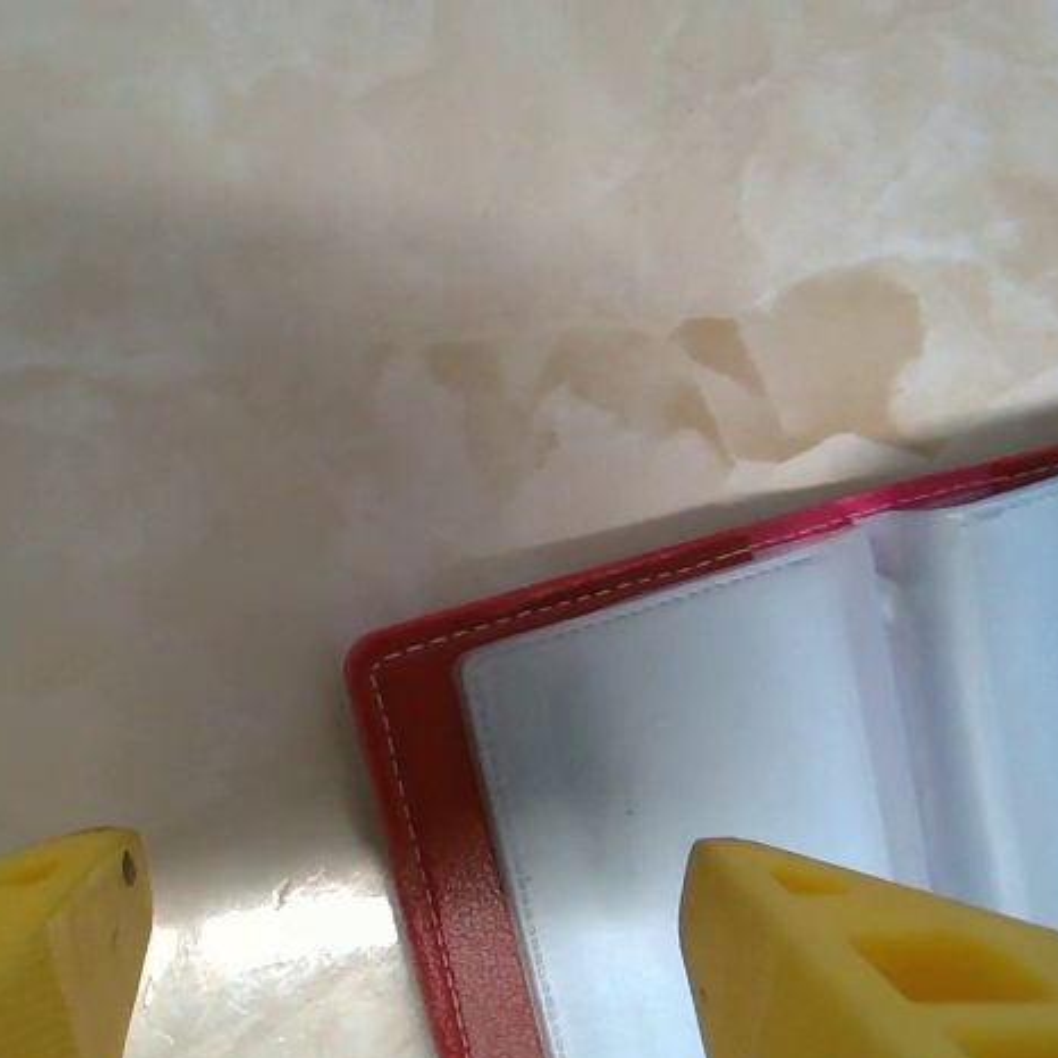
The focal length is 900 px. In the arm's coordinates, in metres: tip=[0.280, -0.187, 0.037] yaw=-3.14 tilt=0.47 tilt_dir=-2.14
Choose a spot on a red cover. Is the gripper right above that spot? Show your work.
Red cover: at (402, 668)
Spot straight below the gripper: (366, 801)
Gap right in the picture: about 0.005 m
Gap up in the picture: about 0.017 m
Picture right, in the arm's axes = (cos(yaw), sin(yaw)) = (cos(-3.14), sin(-3.14)) = (-1.000, -0.002)
Picture up, in the arm's axes = (-sin(yaw), cos(yaw)) = (0.002, -1.000)
Move = gap right * picture right + gap up * picture up = 0.005 * (-1.000, -0.002) + 0.017 * (0.002, -1.000) = (-0.005, -0.017) m
New position = tip + move = (0.280, -0.187) + (-0.005, -0.017) = (0.275, -0.204) m
Distance to move = sqrt((-0.005)^2 + (-0.017)^2) = 0.018 m
Lined up (within 0.02 m)? 0.018 < 0.02, so yes
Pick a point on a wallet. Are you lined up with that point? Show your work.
Wallet: at (891, 682)
Spot straight below the gripper: (366, 801)
Gap right in the picture: about 0.082 m
Gap up in the picture: about 0.012 m
Picture right, in the arm's axes = (cos(yaw), sin(yaw)) = (cos(-3.14), sin(-3.14)) = (-1.000, -0.002)
Picture up, in the arm's axes = (-sin(yaw), cos(yaw)) = (0.002, -1.000)
Move = gap right * picture right + gap up * picture up = 0.082 * (-1.000, -0.002) + 0.012 * (0.002, -1.000) = (-0.082, -0.012) m
New position = tip + move = (0.280, -0.187) + (-0.082, -0.012) = (0.198, -0.199) m
Distance to move = sqrt((-0.082)^2 + (-0.012)^2) = 0.083 m
Lined up (within 0.02 m)? 0.083 >= 0.02, so no
